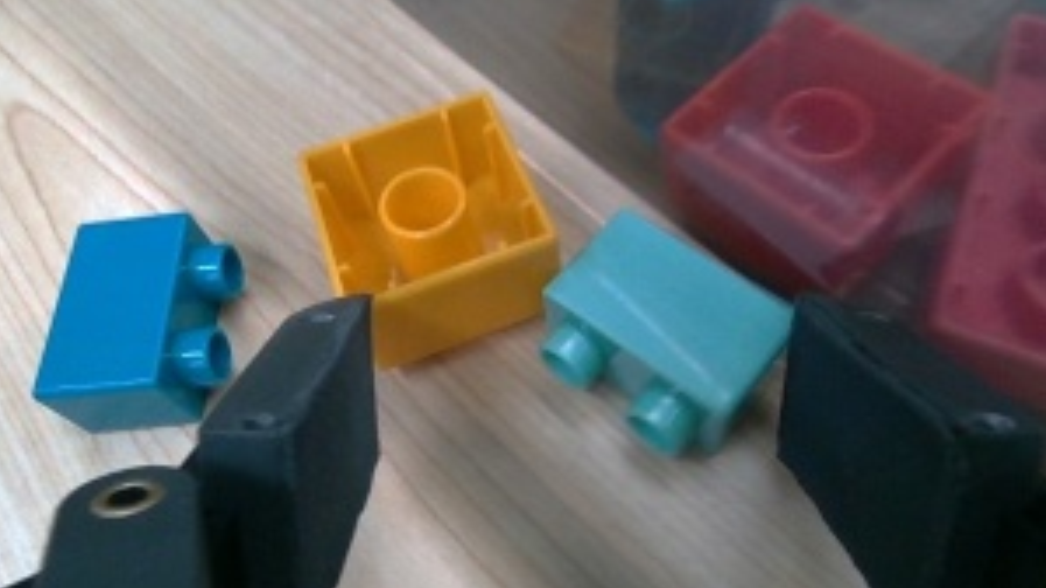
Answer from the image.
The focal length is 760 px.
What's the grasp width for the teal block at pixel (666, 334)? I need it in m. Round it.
Around 0.03 m, I'd say.
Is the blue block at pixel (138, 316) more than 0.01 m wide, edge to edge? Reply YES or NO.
YES
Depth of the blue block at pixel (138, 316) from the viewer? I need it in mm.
Maybe 115 mm.
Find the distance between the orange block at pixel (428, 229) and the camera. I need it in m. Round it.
About 0.12 m from the camera.
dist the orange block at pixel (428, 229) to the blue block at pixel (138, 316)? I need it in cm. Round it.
Just about 5 cm.
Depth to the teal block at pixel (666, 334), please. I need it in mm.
That's 104 mm.
